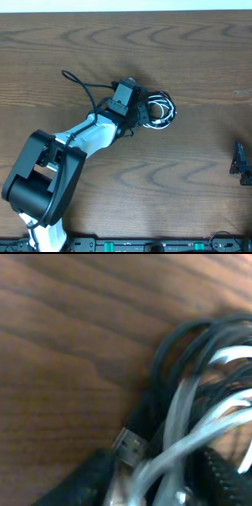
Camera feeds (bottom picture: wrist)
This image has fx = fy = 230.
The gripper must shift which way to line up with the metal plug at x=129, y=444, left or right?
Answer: left
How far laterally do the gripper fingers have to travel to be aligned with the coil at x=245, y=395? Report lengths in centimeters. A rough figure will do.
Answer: 4 cm to the right
